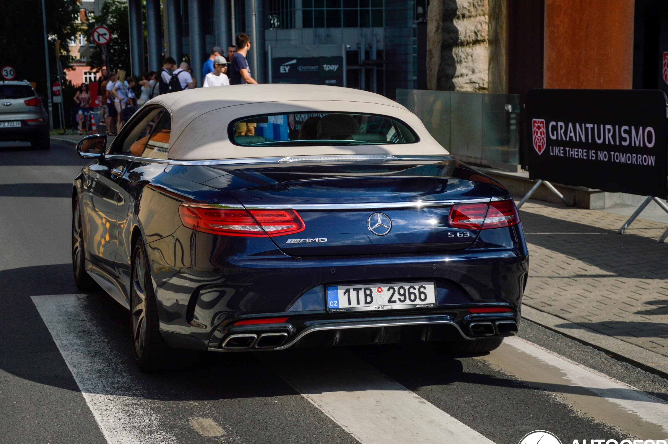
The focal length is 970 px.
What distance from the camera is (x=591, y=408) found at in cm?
475

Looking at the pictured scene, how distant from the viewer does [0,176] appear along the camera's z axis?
1799 cm

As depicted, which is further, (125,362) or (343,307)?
(125,362)

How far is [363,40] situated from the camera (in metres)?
48.1

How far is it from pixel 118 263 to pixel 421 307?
85.7 inches

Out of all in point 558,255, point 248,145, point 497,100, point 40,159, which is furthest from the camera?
point 40,159

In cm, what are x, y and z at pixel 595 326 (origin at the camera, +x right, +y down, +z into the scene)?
(170, 68, 631)

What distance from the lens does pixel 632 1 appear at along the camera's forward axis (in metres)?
13.4

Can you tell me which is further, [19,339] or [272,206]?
[19,339]

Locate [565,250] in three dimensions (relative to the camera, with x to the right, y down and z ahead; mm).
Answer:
(2130, 267, 8947)

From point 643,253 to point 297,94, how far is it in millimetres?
4157

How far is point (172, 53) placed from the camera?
183ft

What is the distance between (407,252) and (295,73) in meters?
36.4

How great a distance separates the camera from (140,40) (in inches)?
2333

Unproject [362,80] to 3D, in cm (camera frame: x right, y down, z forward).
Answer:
(142, -713, 4885)

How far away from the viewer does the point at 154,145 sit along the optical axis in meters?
5.95

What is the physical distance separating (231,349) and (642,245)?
557 cm

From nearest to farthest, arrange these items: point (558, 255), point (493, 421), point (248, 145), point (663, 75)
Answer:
point (493, 421) < point (248, 145) < point (558, 255) < point (663, 75)

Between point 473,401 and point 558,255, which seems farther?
point 558,255

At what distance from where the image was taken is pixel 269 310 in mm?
4554

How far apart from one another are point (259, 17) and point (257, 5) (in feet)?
2.00

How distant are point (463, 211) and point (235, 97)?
1.85 metres

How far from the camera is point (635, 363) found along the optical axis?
5.53 m
